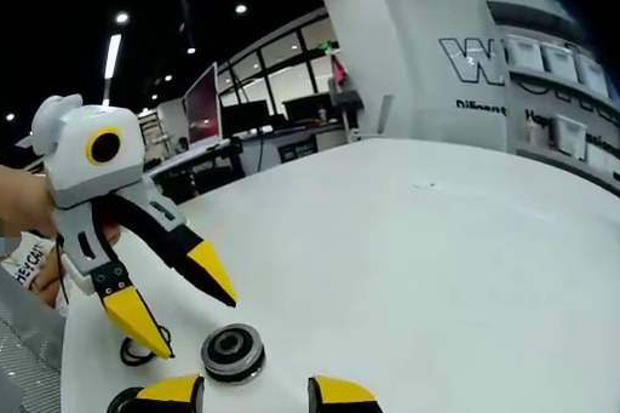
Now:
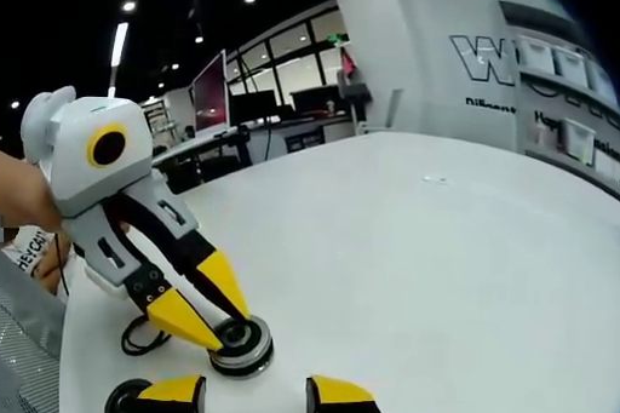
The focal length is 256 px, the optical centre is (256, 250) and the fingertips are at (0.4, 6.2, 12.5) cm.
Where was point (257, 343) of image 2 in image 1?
[249, 350]
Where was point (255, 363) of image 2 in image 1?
[248, 369]
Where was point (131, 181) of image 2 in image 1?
[124, 183]
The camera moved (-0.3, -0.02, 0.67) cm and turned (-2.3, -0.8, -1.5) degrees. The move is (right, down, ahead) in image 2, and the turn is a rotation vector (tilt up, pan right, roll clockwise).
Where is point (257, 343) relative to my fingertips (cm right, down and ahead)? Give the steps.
In image 1: (249, 350)
Lens distortion: small
Corrected for the turn = (249, 350) rotated by (2.3, 0.8, 1.5) degrees = (250, 338)
Parallax in x = 250 - 257 = -7 px, too small to triangulate
Estimated depth ≈ 14.9 cm
Right of the camera ≈ 0.0 cm
Down from the camera ≈ 5.6 cm
Offset = (right, down, depth) - fingertips = (0.0, 5.6, 14.9) - (0.4, 6.2, 12.5) = (-0.4, -0.6, 2.4) cm
Would closing now pinch that exact spot? no
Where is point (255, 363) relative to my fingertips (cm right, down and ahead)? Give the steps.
In image 1: (248, 369)
Lens distortion: small
Corrected for the turn = (248, 369) rotated by (2.3, 0.8, 1.5) degrees = (249, 356)
Parallax in y = 356 - 363 = -7 px, too small to triangulate
Estimated depth ≈ 14.3 cm
Right of the camera ≈ -0.1 cm
Down from the camera ≈ 6.7 cm
Offset = (right, down, depth) - fingertips = (-0.1, 6.7, 14.3) - (0.4, 6.2, 12.5) = (-0.5, 0.5, 1.8) cm
Would closing now pinch that exact spot? no
